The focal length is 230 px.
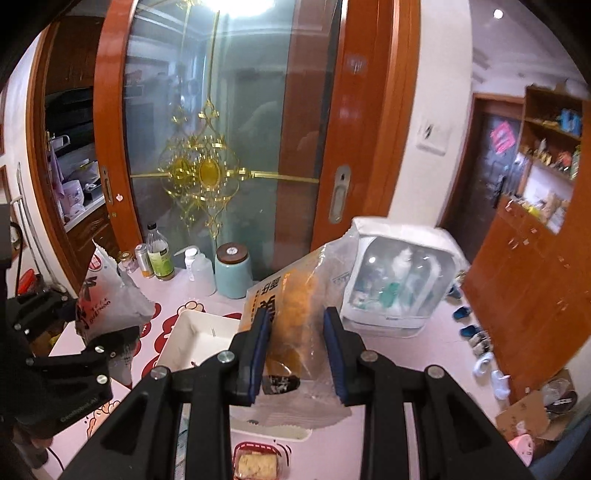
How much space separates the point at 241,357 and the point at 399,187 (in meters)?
0.55

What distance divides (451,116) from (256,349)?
61.3cm

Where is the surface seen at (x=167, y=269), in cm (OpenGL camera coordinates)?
(-41.0, -4.9, -63.4)

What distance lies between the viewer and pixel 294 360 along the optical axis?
9.7cm

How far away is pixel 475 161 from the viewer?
2099 millimetres

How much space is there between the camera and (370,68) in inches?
13.96

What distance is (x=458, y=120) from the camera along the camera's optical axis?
374 mm

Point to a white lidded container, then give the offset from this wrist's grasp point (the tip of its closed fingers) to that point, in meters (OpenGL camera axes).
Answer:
(399, 281), offset (0.238, -0.026, -0.353)

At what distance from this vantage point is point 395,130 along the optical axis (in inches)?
16.70

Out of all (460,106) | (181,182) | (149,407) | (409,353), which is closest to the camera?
(149,407)

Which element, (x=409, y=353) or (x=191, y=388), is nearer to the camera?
(x=191, y=388)

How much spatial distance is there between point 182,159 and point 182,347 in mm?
494

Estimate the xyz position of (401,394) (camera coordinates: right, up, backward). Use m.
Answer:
(0.034, -0.045, -0.056)

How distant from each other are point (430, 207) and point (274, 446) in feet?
2.22

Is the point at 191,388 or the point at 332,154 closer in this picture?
the point at 191,388

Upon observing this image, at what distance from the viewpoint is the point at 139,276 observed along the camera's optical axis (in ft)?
2.13

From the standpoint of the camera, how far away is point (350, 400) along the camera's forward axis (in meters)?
0.07

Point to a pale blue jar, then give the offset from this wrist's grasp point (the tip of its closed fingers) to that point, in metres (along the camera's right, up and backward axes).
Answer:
[233,271], offset (-0.166, -0.010, -0.446)

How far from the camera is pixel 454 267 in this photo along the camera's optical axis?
41.2 centimetres
